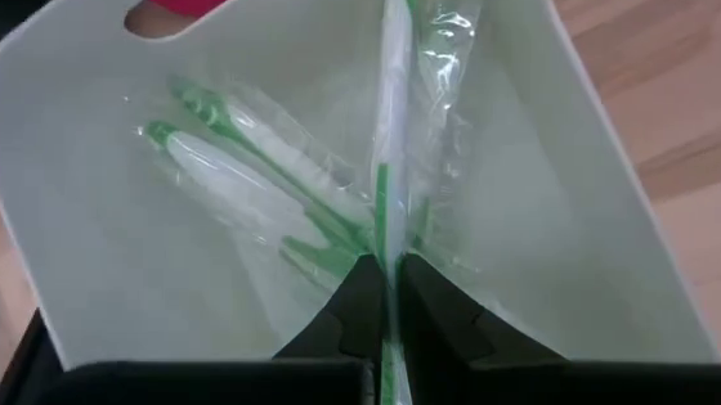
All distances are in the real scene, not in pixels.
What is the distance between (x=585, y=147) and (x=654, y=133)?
0.02 metres

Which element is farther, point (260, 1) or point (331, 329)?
point (260, 1)

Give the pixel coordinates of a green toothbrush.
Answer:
[392, 115]

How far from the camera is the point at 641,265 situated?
0.14 meters

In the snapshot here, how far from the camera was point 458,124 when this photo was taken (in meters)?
0.15

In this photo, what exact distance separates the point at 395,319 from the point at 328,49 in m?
0.11

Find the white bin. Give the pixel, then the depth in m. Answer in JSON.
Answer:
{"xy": [586, 205], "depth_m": 0.146}

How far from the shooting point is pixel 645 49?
138mm

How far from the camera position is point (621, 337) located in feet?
0.48

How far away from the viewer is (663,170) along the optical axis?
5.50 inches

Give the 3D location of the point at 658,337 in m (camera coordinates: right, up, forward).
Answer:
(0.103, -0.046, 0.144)

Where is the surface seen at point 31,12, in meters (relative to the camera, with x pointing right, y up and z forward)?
(-0.136, 0.079, 0.168)

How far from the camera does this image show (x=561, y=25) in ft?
0.47

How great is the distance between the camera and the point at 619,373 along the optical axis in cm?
3.5

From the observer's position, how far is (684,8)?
0.13 m

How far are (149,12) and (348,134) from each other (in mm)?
103

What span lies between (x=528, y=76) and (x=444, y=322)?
4.33 inches

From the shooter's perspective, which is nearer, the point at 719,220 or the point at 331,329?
the point at 331,329
